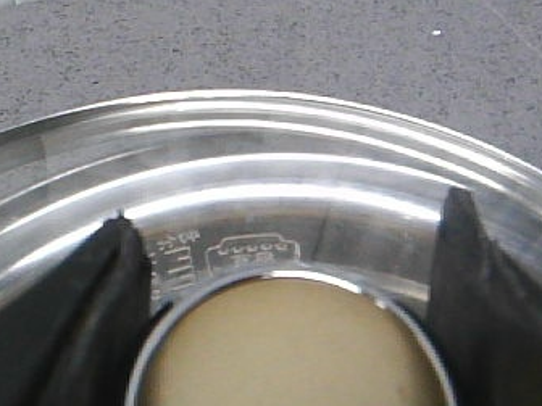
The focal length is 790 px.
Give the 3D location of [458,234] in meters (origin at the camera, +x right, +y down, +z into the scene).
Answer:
(0.028, 0.005, 0.118)

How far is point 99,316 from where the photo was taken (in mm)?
99

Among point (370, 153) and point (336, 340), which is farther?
point (370, 153)

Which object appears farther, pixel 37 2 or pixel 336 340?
pixel 37 2

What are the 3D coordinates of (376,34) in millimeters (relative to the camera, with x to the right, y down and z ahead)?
(63, -101, 465)

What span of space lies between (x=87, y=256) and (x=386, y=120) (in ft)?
0.333

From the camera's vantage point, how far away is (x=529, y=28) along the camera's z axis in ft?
1.526

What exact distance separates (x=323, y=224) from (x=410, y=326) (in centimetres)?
8.1

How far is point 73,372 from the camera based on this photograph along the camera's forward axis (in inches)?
3.57

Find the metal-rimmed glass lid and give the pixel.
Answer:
(275, 157)

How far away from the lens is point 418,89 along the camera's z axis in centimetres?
43.4

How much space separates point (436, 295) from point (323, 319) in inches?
0.98

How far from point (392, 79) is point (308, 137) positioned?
26.1 centimetres

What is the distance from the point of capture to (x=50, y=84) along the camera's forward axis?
443 mm

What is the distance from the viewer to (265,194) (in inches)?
7.50

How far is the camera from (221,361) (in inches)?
4.08

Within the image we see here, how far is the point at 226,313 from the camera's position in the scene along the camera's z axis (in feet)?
0.358

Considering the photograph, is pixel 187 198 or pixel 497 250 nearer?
pixel 497 250
